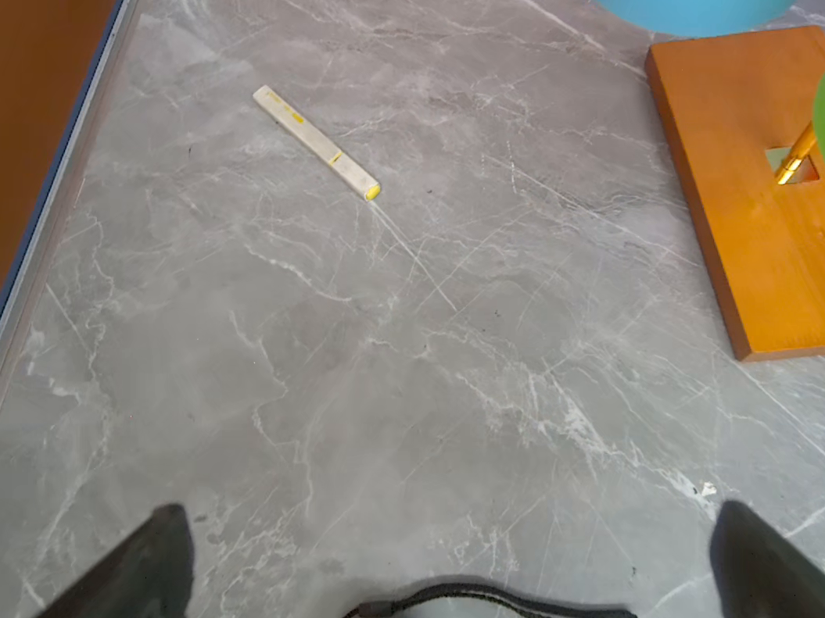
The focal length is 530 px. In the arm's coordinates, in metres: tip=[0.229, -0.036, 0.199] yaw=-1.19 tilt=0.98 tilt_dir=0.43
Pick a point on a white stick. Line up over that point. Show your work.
White stick: at (266, 97)
Spot straight below the gripper: (475, 547)
Offset right in the image ~ -0.150 m
Offset up in the image ~ 0.277 m
Image right, in the arm's axes = (cos(yaw), sin(yaw)) = (cos(-1.19), sin(-1.19)) = (0.372, -0.928)
Image up, in the arm's axes = (-sin(yaw), cos(yaw)) = (0.928, 0.372)
Move = offset right * image right + offset up * image up = -0.150 * (0.372, -0.928) + 0.277 * (0.928, 0.372) = (0.201, 0.242) m
Target = tip + move = (0.229, -0.036) + (0.201, 0.242) = (0.430, 0.206) m
Distance to move = sqrt(0.201**2 + 0.242**2) = 0.315 m
Already lined up (within 0.02 m)? 0.315 >= 0.02, so no
